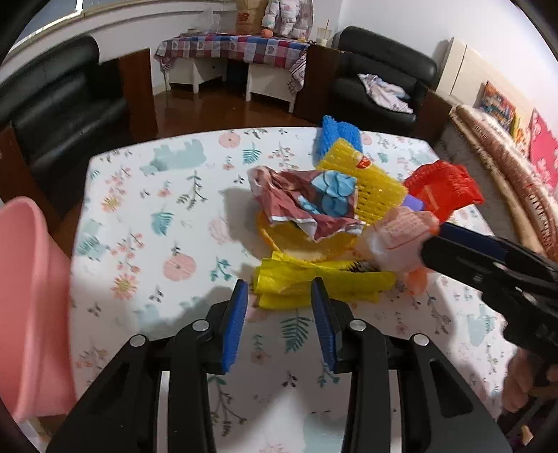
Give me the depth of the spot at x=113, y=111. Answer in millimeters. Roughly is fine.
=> Roughly 653mm.
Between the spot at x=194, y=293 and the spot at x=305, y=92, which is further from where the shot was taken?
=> The spot at x=305, y=92.
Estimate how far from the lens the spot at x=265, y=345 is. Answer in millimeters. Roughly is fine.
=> Roughly 119mm.
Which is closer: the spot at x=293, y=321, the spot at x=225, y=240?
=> The spot at x=293, y=321.
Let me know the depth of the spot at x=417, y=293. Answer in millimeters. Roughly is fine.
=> Roughly 143mm.
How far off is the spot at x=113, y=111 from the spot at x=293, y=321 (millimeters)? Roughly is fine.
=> Roughly 1073mm.
